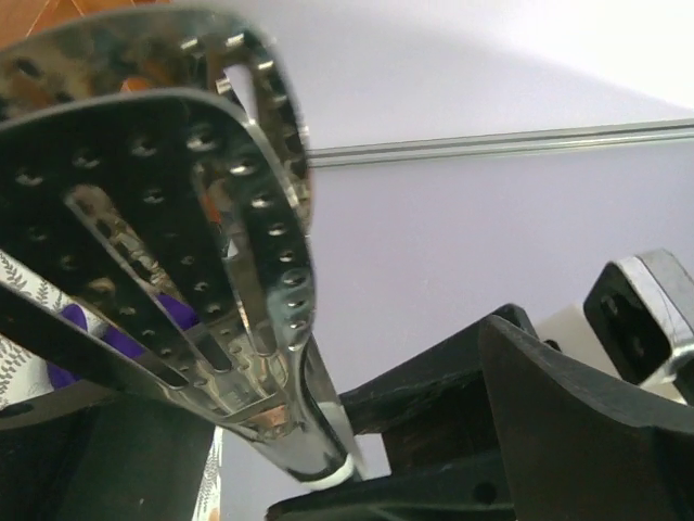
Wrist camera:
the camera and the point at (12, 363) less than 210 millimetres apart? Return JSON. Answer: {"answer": false}
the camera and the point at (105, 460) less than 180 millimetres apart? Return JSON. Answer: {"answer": true}
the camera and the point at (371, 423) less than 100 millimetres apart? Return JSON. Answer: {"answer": false}
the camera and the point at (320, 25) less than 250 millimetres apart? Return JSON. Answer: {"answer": false}
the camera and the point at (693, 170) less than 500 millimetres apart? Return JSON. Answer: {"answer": false}
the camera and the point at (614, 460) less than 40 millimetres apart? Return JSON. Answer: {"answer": false}
